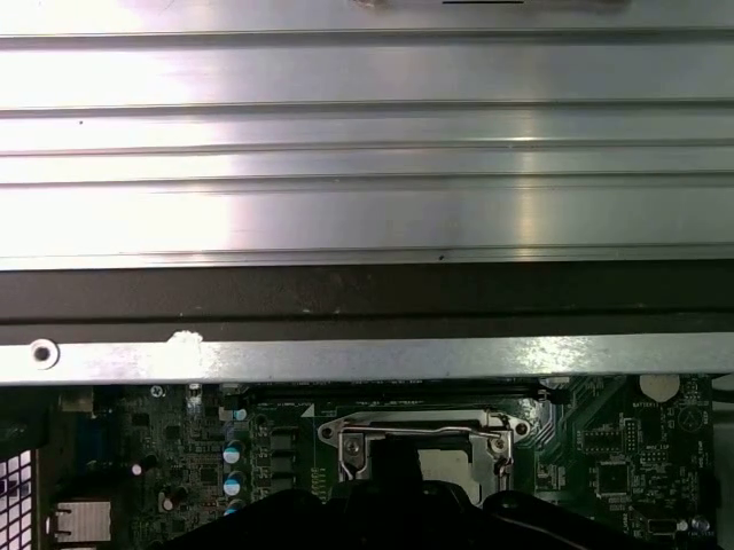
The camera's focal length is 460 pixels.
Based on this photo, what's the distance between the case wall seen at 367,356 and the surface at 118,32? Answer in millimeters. 257 mm
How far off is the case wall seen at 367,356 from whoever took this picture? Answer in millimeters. 72 mm
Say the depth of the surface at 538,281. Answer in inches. 2.8 in
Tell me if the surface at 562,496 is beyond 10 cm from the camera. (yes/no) yes
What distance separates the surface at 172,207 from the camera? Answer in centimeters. 24.5 cm
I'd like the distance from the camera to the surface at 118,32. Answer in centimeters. 23.9 cm
